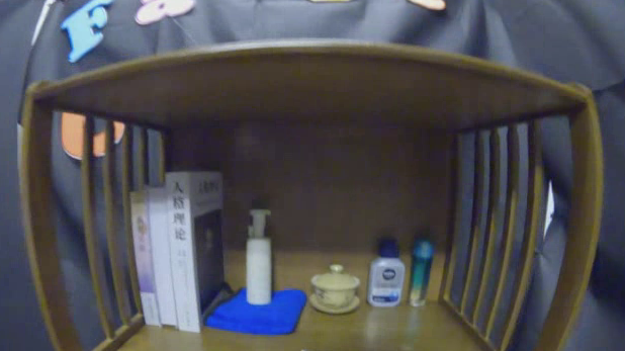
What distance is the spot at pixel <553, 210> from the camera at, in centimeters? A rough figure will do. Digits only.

79

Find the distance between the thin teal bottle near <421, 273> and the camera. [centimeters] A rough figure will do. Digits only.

56

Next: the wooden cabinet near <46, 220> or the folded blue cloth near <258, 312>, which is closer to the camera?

wooden cabinet

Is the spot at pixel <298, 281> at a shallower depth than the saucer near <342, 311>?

no

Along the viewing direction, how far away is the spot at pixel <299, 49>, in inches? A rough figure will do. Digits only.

9

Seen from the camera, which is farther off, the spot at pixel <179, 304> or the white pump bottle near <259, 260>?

white pump bottle near <259, 260>

